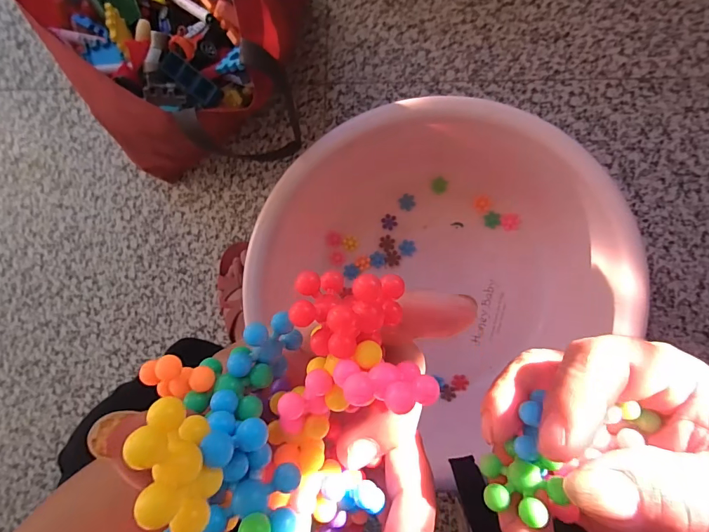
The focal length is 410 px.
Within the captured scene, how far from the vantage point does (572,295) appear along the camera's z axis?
2.011 ft

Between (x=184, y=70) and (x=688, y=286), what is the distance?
765mm

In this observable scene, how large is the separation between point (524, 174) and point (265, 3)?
41.3 centimetres

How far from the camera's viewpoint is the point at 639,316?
48.3 centimetres

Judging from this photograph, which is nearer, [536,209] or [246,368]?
[246,368]

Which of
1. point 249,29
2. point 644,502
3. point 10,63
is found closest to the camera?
point 644,502

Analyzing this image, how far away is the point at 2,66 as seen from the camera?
2.443 ft

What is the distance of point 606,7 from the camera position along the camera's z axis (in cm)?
60.9

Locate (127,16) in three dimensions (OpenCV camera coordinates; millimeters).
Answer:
(-285, -313, 516)

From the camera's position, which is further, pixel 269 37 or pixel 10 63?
pixel 10 63

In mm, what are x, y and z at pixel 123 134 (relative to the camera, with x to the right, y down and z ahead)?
(-322, -184, 573)

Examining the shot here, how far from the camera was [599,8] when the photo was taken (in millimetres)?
611

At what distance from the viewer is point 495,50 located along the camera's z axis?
2.080ft

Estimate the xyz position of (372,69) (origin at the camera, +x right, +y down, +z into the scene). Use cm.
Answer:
(2.9, -31.6, 66.1)

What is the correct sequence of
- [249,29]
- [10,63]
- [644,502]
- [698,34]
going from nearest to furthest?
[644,502]
[249,29]
[698,34]
[10,63]

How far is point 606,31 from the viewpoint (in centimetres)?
61.4

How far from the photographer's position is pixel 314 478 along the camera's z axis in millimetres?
124

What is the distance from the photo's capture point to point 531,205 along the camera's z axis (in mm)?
620

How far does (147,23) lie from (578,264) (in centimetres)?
65.1

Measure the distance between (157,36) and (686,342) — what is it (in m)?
0.850

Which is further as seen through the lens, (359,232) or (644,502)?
(359,232)

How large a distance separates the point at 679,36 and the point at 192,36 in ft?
2.225

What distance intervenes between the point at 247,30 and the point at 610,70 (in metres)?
0.534
